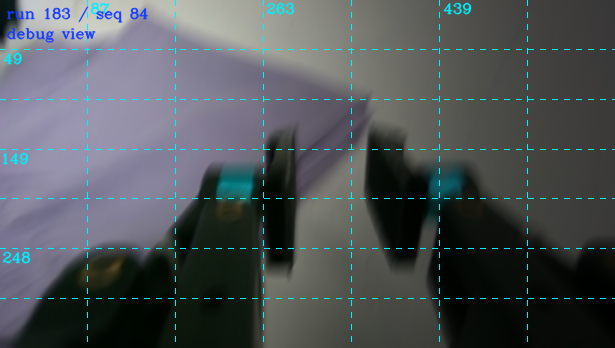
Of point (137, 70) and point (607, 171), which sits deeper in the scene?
Point (137, 70)
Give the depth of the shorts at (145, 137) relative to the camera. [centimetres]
Approx. 17.5 centimeters
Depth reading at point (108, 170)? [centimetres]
Approx. 16.2 centimeters
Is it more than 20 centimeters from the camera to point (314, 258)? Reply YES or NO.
NO
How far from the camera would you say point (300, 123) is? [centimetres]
Approx. 16.8 centimeters
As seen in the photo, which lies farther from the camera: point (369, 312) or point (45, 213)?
Point (45, 213)
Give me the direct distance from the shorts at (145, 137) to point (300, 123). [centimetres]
Approx. 8.7 centimeters
